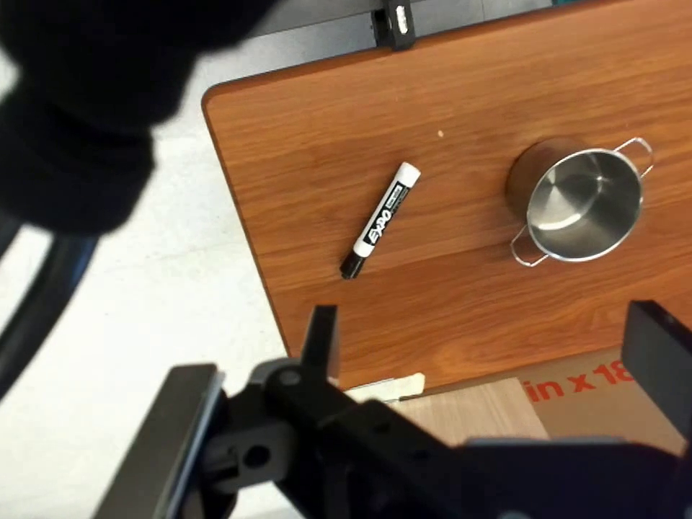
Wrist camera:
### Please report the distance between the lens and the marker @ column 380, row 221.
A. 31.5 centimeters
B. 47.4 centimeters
B

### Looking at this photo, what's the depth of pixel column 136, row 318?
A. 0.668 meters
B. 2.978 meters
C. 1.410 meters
C

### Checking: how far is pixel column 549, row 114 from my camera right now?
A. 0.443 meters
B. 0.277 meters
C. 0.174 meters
A

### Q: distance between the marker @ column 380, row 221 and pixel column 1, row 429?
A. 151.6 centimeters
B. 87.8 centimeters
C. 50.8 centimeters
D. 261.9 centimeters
A

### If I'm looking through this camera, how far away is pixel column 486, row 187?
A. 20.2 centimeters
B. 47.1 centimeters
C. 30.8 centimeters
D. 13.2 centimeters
B

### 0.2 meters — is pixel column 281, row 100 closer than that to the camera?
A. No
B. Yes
A

